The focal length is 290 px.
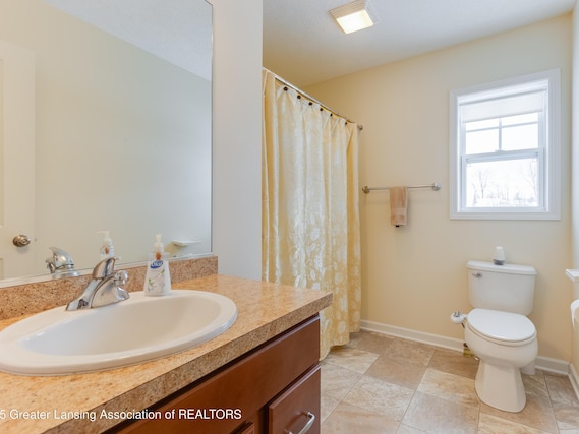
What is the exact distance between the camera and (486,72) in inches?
82.9

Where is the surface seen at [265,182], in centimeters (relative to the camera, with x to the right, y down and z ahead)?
(-13, -19, 163)

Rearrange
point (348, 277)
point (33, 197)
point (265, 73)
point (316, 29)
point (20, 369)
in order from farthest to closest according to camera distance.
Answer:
point (348, 277) > point (316, 29) > point (265, 73) > point (33, 197) > point (20, 369)

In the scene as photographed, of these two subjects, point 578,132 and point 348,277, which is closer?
point 578,132

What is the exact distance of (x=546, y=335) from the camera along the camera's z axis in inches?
76.0

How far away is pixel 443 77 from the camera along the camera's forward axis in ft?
7.45

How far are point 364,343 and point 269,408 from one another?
1.95 m

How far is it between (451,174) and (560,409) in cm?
156

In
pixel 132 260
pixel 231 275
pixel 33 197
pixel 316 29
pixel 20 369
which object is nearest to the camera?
pixel 20 369

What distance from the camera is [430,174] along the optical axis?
7.59 feet

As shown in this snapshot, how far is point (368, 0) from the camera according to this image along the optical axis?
178 cm

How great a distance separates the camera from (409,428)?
1457 millimetres

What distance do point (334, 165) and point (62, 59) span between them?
1732mm

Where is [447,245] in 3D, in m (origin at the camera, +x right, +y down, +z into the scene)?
(1.25, 0.23, 2.27)

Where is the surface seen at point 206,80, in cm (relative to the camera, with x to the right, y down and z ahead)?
(-35, -57, 125)

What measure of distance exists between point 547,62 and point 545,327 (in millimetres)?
1812

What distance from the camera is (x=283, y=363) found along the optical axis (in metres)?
0.74

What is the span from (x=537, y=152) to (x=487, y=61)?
30.1 inches

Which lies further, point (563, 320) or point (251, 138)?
point (563, 320)

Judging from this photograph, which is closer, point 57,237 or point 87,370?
point 87,370

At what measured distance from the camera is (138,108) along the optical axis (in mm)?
1089

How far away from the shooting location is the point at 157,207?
113 centimetres

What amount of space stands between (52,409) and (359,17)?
7.50 feet
